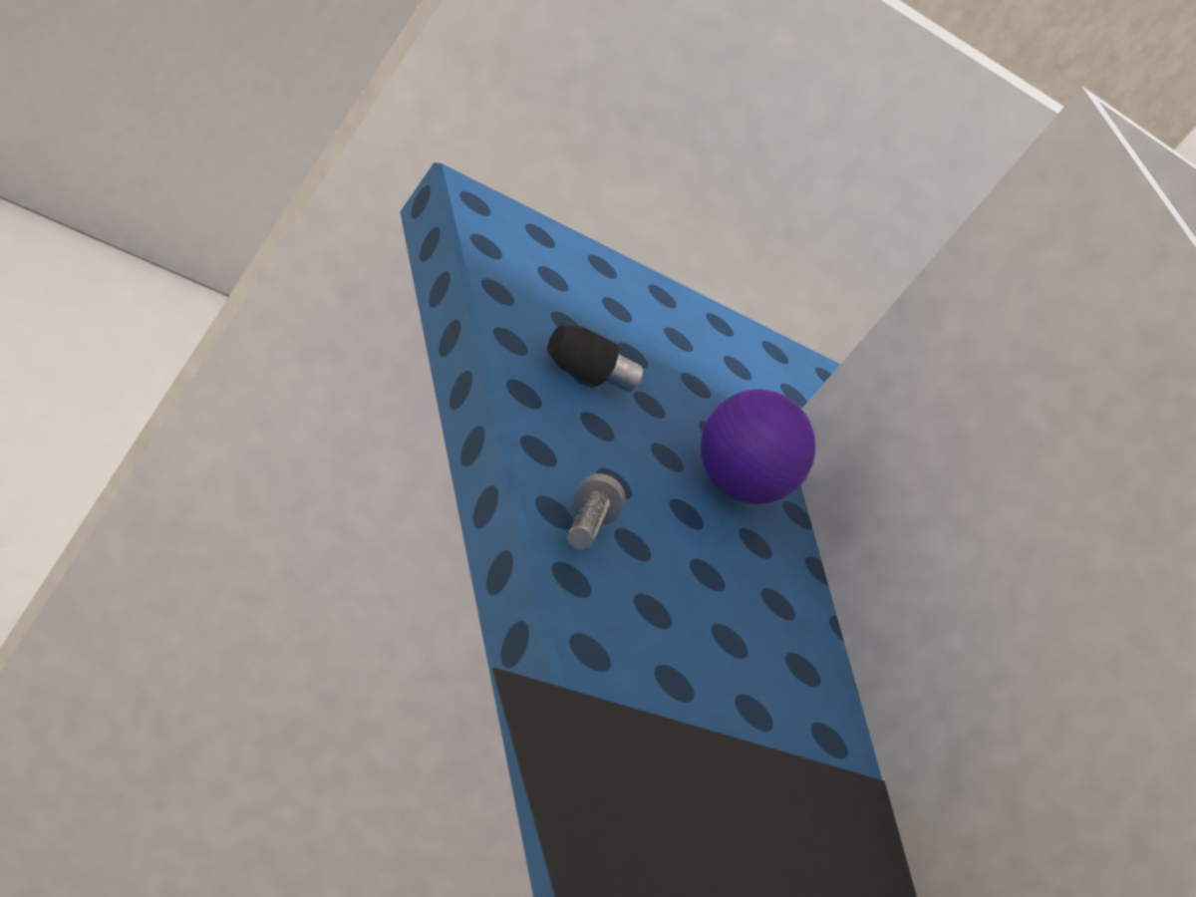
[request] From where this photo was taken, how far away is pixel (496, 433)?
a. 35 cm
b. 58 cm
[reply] b. 58 cm
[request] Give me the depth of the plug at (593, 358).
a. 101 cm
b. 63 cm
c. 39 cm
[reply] b. 63 cm
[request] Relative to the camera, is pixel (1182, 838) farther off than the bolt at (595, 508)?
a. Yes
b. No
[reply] b. No
